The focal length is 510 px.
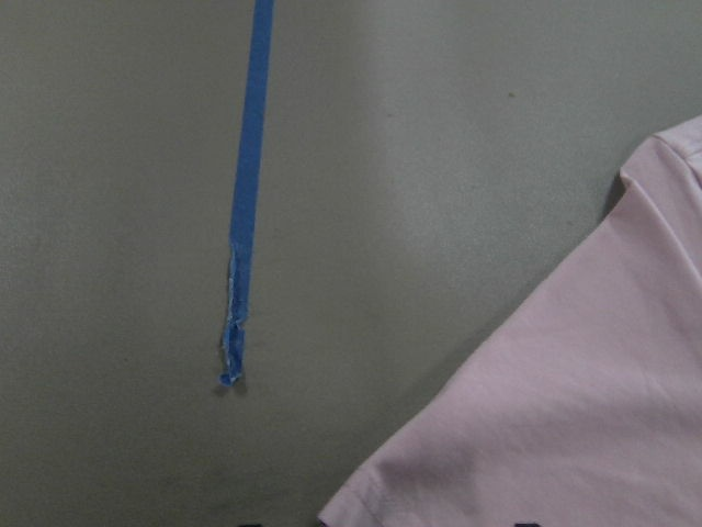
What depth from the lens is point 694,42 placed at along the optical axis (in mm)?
263

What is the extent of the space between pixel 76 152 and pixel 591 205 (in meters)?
0.225

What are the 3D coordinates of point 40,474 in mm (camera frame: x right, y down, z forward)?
(-103, 69, 168)

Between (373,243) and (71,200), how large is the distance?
127mm

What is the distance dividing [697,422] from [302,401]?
0.141m

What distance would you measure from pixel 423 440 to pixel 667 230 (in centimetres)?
13.7

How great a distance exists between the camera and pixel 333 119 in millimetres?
234

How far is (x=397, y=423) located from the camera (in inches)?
7.03

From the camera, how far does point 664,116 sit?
0.792 feet

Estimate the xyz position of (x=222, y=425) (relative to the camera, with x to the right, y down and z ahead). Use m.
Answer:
(-0.045, 0.055, 0.176)

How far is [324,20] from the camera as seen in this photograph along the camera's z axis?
26.1cm

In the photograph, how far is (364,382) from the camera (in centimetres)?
18.3

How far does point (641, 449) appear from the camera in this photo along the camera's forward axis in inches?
6.93

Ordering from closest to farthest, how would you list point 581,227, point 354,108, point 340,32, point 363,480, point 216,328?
point 363,480 < point 216,328 < point 581,227 < point 354,108 < point 340,32

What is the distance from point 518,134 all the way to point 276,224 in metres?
0.118

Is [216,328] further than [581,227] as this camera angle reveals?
No

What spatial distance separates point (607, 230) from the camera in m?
0.213

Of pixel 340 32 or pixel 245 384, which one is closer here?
pixel 245 384

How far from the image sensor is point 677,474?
17.3 cm

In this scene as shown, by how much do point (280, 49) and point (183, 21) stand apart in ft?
0.175

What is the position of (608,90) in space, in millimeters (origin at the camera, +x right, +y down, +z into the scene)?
(125, -85, 247)

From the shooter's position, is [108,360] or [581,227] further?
[581,227]

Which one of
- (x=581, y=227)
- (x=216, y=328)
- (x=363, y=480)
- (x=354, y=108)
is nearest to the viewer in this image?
(x=363, y=480)
